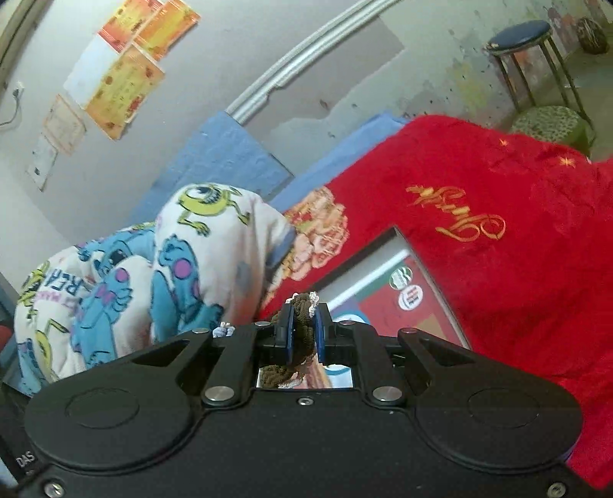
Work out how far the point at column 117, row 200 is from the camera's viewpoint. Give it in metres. 1.133 metres
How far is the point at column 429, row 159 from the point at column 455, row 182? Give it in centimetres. 10.6 centimetres
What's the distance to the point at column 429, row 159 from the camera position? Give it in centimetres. 44.8 centimetres
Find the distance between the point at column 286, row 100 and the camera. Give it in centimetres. 101.0 centimetres
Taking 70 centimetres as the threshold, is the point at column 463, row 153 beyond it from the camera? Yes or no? no
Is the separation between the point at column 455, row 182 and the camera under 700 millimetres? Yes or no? yes
